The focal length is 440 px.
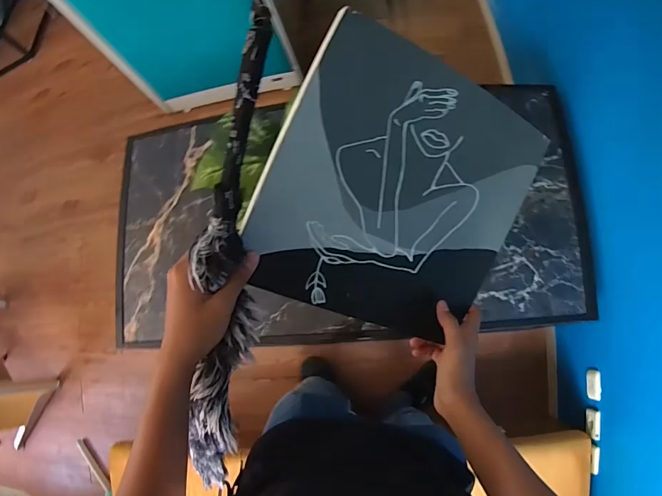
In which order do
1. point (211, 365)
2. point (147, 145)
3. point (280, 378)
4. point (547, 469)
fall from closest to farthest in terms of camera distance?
point (211, 365) < point (547, 469) < point (147, 145) < point (280, 378)

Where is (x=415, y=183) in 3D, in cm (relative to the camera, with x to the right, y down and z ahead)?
(9.1, -7.0, 46.3)

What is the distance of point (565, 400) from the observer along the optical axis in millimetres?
1193

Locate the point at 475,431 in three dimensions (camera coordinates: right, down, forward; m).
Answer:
(0.163, 0.203, 0.440)

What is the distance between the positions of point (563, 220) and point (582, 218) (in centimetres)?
5.1

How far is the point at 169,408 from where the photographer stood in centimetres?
38.2

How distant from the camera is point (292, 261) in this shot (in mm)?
451

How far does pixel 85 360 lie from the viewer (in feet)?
5.522

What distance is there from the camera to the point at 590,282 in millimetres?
910

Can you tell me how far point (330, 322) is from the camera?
1.002 metres

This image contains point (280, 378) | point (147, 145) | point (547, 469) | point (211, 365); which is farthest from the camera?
point (280, 378)

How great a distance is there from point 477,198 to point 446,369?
0.201 m

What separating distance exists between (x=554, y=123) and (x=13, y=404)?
2623 mm

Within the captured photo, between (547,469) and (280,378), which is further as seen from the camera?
(280,378)

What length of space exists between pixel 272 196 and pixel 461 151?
8.49 inches

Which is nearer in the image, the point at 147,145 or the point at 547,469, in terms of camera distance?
the point at 547,469

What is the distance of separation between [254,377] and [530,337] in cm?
98.2

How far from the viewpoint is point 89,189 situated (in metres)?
1.872

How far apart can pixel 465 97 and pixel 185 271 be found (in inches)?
13.59

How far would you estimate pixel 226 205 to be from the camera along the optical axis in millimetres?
376

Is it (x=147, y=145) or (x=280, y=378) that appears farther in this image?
(x=280, y=378)

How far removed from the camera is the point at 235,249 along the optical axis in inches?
15.70

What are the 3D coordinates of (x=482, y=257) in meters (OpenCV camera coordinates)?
(0.186, 0.009, 0.515)
